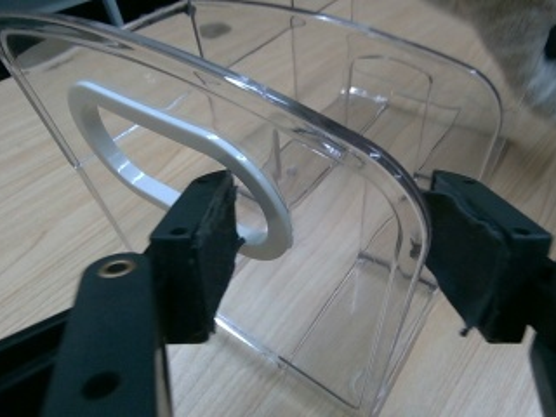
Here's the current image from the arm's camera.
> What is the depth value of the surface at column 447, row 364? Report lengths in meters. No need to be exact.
0.17 m.
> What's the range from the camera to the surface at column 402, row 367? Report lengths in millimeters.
173 mm.
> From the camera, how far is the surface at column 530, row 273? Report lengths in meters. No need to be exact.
0.07 m.
